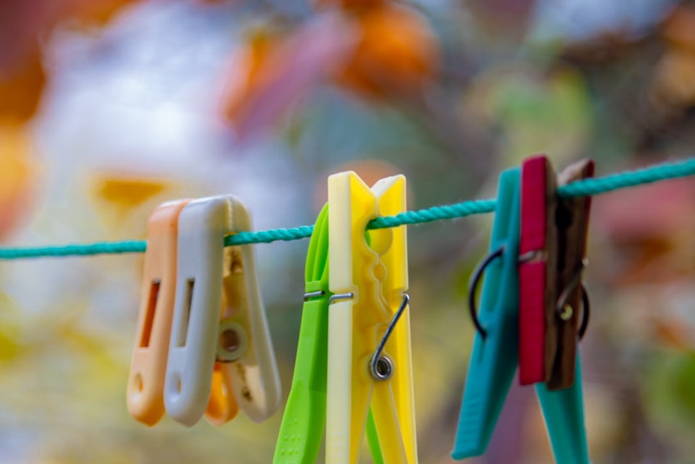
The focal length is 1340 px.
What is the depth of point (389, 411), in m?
0.33
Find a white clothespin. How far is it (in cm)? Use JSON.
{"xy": [217, 317], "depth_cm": 33.9}
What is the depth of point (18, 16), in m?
0.44
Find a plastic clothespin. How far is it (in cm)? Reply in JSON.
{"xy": [369, 338], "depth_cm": 32.6}
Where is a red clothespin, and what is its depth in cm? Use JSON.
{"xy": [552, 273], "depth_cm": 30.4}
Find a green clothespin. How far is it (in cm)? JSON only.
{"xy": [505, 350], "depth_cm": 31.3}
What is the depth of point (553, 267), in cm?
30.4
